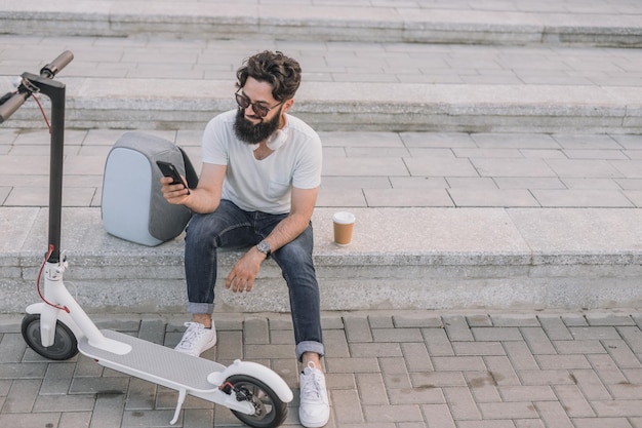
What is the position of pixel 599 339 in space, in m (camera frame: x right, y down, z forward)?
(1.42, 0.64, 3.86)

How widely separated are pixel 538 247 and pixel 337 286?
107cm

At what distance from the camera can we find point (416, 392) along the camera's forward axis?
3.42m

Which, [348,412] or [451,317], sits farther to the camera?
[451,317]

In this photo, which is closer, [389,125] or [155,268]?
[155,268]

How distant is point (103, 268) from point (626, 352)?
262 cm

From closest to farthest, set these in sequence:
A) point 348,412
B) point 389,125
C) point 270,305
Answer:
point 348,412 < point 270,305 < point 389,125

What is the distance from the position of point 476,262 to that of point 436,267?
21 cm

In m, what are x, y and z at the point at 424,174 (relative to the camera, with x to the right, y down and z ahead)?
(0.66, -0.25, 4.85)

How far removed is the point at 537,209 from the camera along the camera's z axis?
172 inches

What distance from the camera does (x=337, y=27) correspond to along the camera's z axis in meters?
6.90

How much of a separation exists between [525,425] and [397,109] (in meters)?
2.74

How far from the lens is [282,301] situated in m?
3.90

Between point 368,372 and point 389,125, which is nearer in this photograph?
point 368,372

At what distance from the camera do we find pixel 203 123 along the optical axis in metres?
5.33

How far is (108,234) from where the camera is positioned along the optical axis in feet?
12.5

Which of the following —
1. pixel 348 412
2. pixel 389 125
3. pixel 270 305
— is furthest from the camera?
pixel 389 125

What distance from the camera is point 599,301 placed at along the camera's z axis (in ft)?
13.4

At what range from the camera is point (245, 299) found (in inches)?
153

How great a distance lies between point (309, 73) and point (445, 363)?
3.16m

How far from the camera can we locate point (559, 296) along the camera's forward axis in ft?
13.2

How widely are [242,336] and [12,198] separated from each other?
1.58 metres

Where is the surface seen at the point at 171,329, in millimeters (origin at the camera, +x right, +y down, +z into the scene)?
(-743, 577, 3760)
